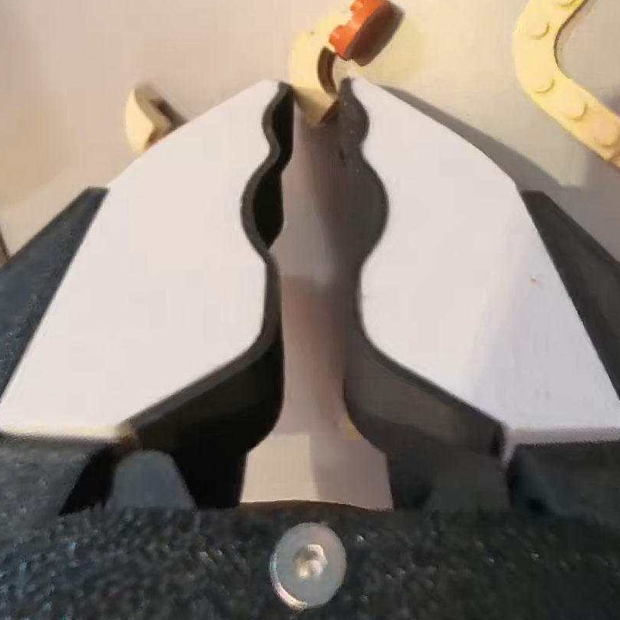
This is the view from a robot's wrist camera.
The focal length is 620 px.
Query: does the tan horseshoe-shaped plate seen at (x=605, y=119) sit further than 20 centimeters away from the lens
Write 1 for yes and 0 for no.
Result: 0
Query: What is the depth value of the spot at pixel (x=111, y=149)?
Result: 16.3 centimeters.
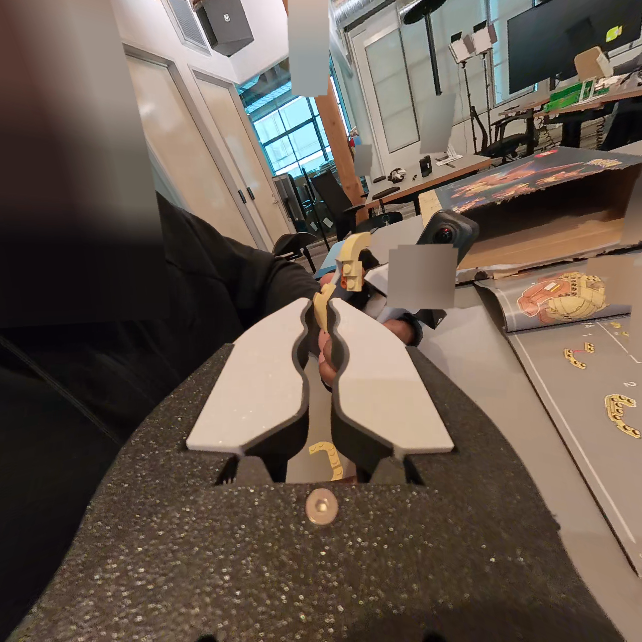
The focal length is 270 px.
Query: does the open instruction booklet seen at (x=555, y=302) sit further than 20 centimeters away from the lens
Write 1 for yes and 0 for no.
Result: 1
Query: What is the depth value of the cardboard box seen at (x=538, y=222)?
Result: 44.9 centimeters.
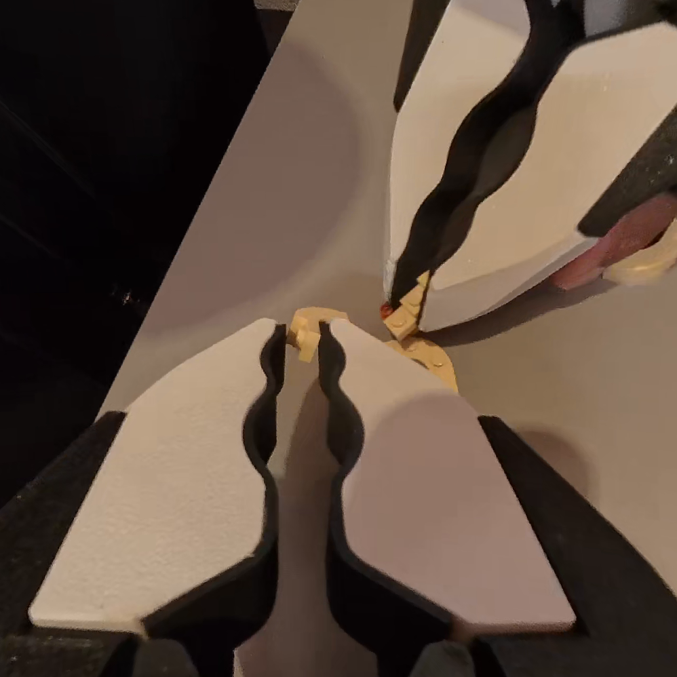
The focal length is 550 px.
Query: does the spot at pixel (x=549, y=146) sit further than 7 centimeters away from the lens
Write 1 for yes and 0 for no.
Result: 1
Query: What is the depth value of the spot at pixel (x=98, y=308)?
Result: 24.2 centimeters.
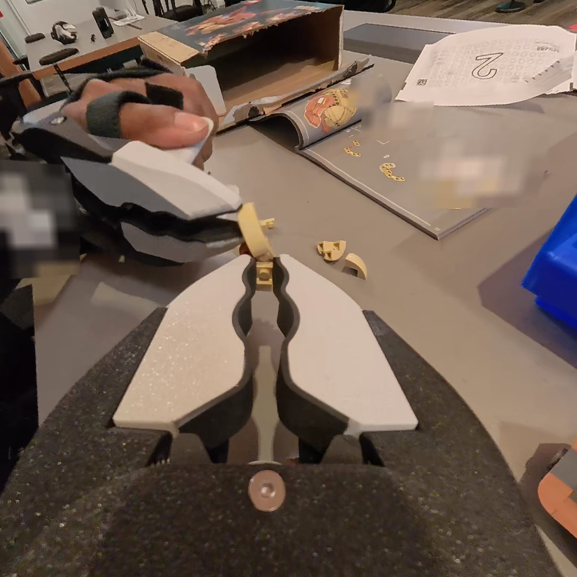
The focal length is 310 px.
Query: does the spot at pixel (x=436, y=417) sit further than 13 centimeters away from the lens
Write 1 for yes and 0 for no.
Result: 0
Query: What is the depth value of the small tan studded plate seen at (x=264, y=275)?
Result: 13.4 centimeters.
